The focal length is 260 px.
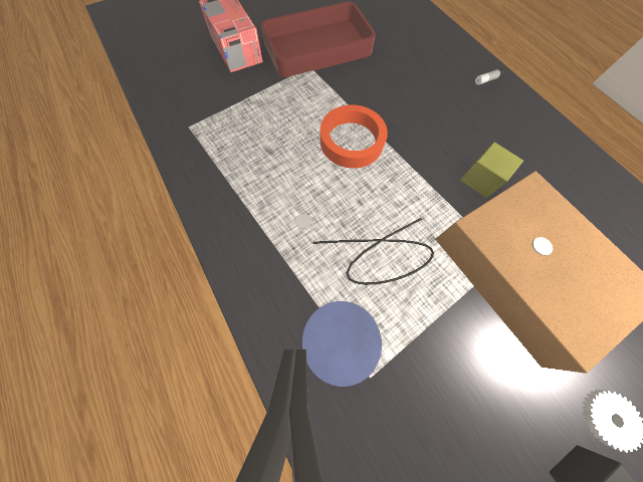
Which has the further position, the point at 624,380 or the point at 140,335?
the point at 140,335

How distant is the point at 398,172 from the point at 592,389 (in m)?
0.350

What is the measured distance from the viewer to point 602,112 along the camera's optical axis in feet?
5.603

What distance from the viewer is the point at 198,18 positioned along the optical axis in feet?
1.681

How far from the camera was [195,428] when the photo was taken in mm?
1058

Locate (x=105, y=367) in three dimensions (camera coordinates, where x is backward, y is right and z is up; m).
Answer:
(-1.128, -0.933, -0.546)

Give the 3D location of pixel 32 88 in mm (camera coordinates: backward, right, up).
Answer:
(-1673, -1855, 977)

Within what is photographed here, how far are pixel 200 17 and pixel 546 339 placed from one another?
0.763 meters

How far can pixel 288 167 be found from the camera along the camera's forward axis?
39.5cm

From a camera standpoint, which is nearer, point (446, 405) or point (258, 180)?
point (446, 405)

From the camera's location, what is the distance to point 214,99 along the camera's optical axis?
0.440 metres

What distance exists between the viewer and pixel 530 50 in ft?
6.255

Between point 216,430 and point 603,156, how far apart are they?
1413mm

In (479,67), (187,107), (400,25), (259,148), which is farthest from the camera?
(400,25)

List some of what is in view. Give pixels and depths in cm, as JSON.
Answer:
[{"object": "coaster", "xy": [342, 343], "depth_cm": 30.6}, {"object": "coin", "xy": [303, 221], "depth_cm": 36.2}, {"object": "gear", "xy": [623, 423], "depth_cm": 28.0}, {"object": "box", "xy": [556, 287], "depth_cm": 28.1}, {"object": "block", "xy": [491, 170], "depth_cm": 34.7}]

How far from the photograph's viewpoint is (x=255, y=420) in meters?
1.072

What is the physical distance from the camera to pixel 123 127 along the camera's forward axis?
1.582 m

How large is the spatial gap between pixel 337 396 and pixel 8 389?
1.614 m
